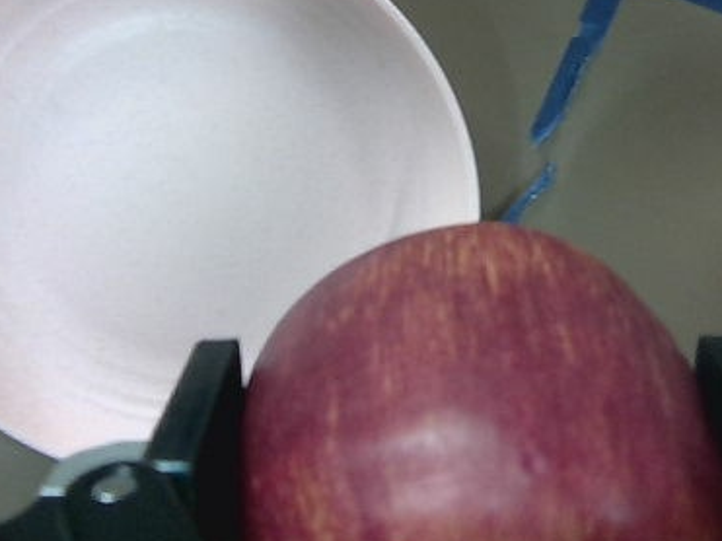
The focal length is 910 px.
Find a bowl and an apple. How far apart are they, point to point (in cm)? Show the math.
Bowl: pixel (144, 108), depth ≈ 29.8 cm
Apple: pixel (477, 444), depth ≈ 11.0 cm
Difference in the image plane ≈ 10.6 cm
Depth difference = 29.8 − 11.0 = 18.8 cm
Distance = √(difference in the image plane² + depth difference²) = √(10.6² + 18.8²) = 21.6 cm
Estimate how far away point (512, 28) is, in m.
0.290
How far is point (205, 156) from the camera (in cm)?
30.2
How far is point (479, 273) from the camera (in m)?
0.135
